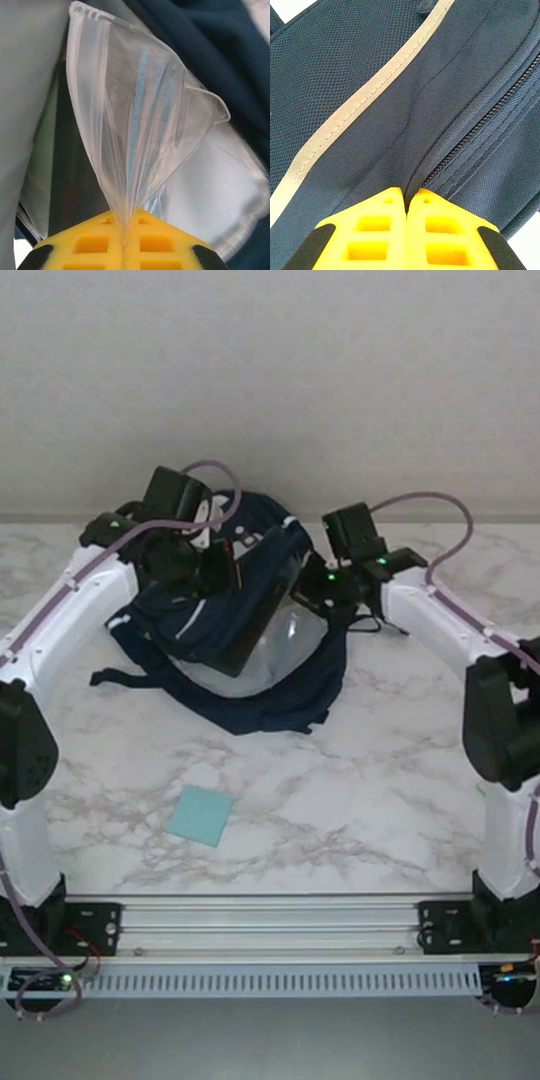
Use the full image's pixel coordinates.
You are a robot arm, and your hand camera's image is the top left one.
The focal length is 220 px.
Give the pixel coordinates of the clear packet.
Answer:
[131,118]

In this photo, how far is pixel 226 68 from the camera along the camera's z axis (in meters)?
0.152

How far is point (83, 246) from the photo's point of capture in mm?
71

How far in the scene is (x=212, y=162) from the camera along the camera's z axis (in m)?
0.176

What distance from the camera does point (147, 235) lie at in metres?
0.071

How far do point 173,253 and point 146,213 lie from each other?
0.027 m

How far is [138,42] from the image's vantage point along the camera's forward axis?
156mm

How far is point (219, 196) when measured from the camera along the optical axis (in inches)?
6.95

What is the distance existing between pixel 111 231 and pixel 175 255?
2.2cm

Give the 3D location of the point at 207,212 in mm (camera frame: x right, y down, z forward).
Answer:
(58, 62, 180)

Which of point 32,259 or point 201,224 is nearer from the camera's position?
point 32,259

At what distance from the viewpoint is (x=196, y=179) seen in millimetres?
180

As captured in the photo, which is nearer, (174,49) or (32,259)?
(32,259)

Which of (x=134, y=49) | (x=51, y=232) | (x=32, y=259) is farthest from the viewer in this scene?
(x=51, y=232)

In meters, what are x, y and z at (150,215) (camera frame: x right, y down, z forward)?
(0.006, 0.031, 0.084)

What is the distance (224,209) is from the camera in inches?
6.89

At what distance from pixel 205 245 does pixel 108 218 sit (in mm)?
35
